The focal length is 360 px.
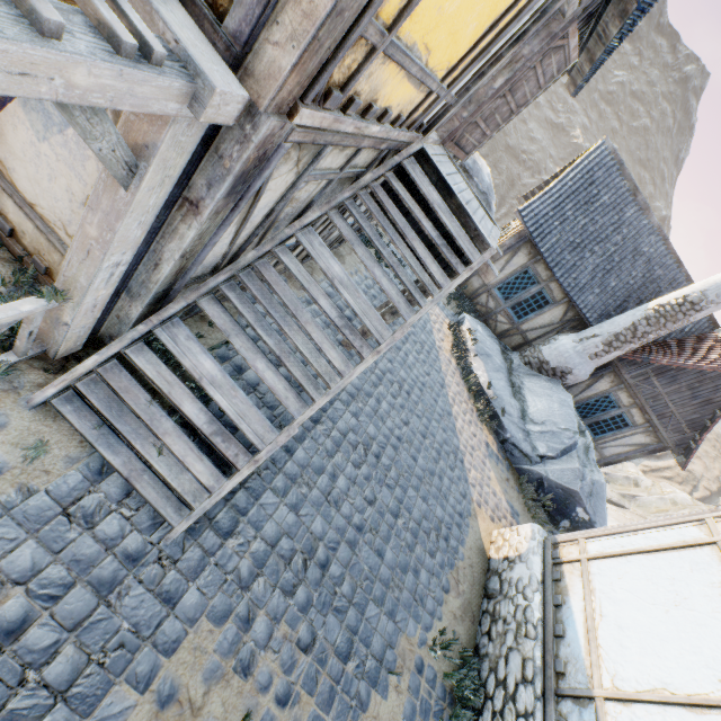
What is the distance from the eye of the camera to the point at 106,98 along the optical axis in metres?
1.47

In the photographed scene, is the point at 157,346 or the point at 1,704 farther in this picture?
the point at 157,346

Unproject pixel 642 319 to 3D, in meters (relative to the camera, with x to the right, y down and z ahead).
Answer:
(8.31, -1.21, 10.61)

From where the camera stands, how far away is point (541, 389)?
37.6 ft

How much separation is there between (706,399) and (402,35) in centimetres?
1412

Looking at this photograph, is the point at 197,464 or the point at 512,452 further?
the point at 512,452

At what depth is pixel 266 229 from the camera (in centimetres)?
384

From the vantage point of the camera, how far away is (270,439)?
3.80 meters

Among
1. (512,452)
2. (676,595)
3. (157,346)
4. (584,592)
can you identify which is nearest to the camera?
(157,346)

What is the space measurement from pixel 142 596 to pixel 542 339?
1333 cm

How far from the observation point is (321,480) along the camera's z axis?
16.3 ft

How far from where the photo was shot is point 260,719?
3.26 m

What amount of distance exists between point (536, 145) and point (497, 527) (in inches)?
2259

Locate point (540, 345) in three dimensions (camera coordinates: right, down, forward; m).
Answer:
(6.16, -0.52, 12.35)

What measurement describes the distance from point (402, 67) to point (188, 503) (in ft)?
13.7

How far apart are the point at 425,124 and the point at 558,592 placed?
7223 mm

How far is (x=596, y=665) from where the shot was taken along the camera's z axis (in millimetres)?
4613

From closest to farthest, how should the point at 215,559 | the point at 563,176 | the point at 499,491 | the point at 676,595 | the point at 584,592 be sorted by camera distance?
the point at 215,559, the point at 676,595, the point at 584,592, the point at 499,491, the point at 563,176

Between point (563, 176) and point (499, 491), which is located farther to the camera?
point (563, 176)

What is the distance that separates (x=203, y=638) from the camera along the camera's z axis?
3229 mm

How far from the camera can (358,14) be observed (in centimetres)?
193

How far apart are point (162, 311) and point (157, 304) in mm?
79

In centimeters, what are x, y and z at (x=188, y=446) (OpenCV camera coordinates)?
(-168, 84, 353)
